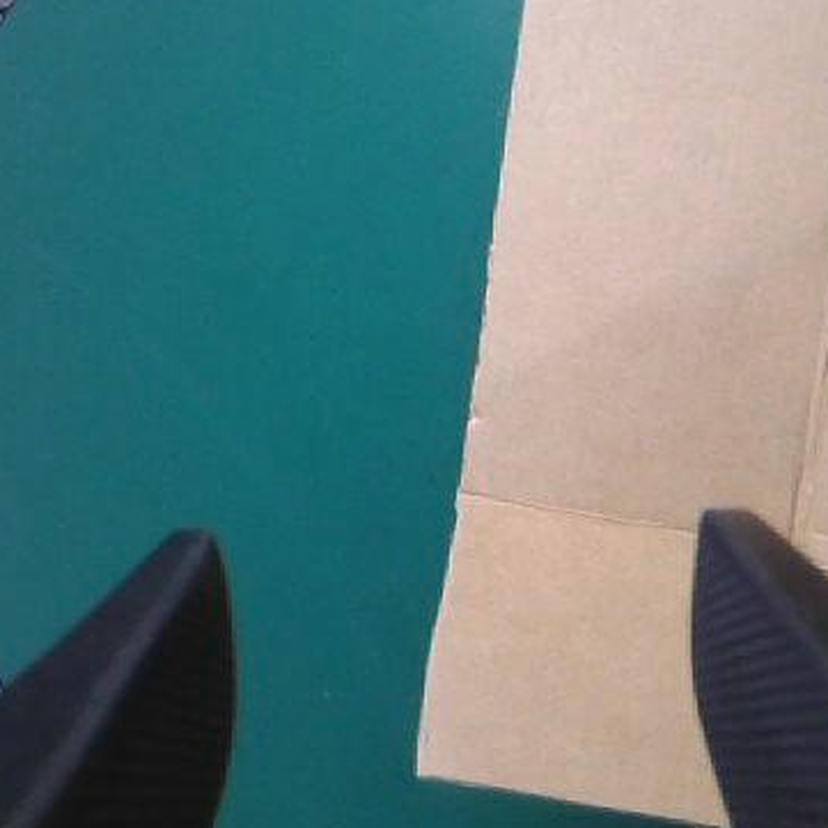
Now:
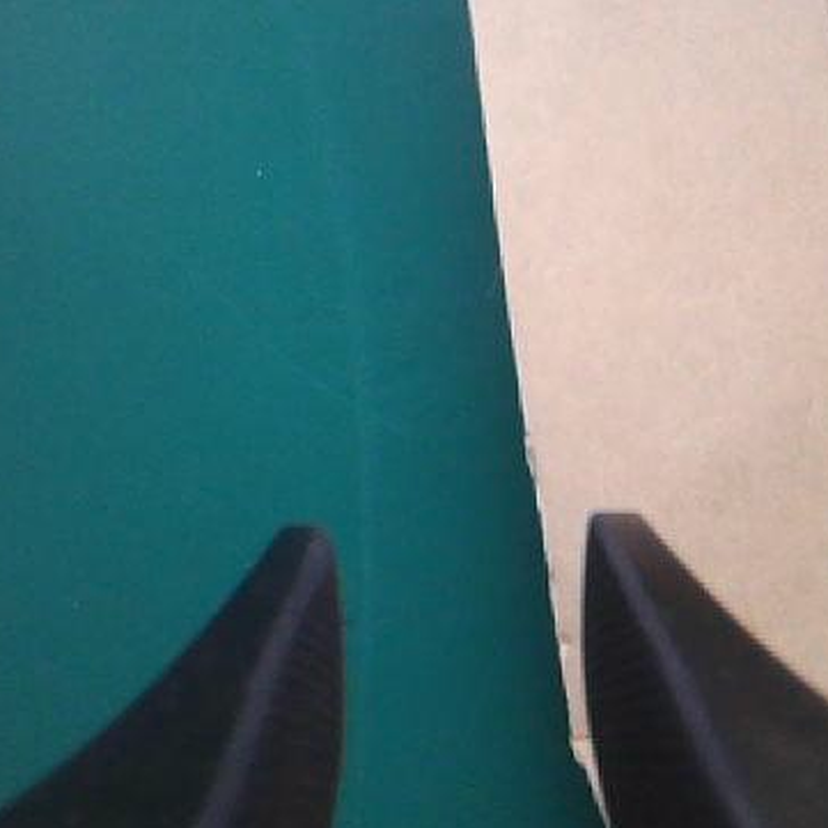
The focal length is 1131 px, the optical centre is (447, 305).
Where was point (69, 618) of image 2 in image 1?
out of view
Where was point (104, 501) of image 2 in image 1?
out of view
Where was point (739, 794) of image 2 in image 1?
on the gripper
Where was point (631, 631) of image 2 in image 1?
on the gripper
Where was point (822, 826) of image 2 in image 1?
on the gripper
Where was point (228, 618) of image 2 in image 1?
on the gripper
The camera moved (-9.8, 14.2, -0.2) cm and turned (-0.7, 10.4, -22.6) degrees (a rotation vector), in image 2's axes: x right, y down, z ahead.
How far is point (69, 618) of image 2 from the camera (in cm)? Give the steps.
Match in image 1: out of view, so can't triangulate
Estimated depth ≈ 38.5 cm
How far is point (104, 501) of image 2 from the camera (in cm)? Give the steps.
Match in image 1: out of view, so can't triangulate
Estimated depth ≈ 39.1 cm
